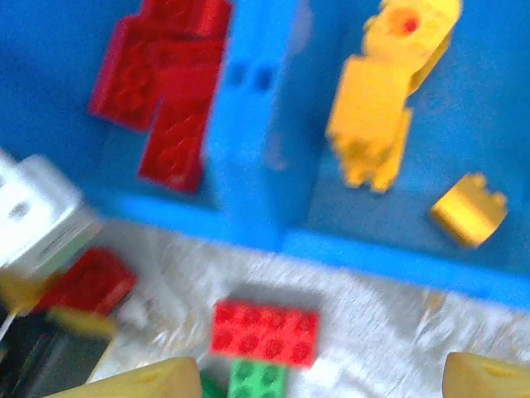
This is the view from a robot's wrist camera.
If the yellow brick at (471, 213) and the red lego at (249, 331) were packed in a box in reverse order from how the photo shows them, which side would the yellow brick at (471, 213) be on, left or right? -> Left
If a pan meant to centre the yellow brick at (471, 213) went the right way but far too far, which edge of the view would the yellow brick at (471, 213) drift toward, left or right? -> Left
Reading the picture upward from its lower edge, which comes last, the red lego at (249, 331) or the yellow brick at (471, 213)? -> The yellow brick
